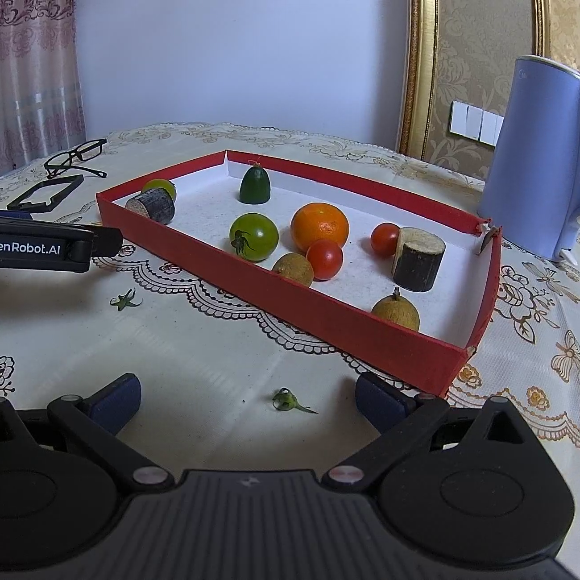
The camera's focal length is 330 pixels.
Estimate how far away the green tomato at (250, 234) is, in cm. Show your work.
True size ≈ 3.4 cm
Opposite edges: (231, 225), (275, 247)
Size in pixels = √((275 − 231)² + (247 − 225)²) = 49 px
Depth = focal length × true size / size in pixels = 330 × 3.4 / 49 = 22.9 cm
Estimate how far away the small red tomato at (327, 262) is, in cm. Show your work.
True size ≈ 2.7 cm
Opposite edges: (317, 240), (333, 276)
Size in pixels = √((333 − 317)² + (276 − 240)²) = 39 px
Depth = focal length × true size / size in pixels = 330 × 2.7 / 39 = 22.8 cm
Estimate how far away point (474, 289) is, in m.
0.203
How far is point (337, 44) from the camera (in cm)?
72.4
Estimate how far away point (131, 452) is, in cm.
6.3
